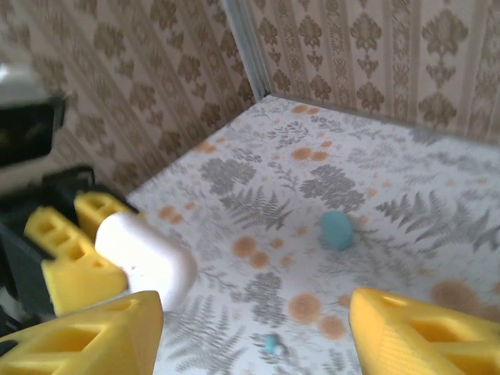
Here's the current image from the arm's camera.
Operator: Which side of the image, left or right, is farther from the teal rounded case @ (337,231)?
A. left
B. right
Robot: A
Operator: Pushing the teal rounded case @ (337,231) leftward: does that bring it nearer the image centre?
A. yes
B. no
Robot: A
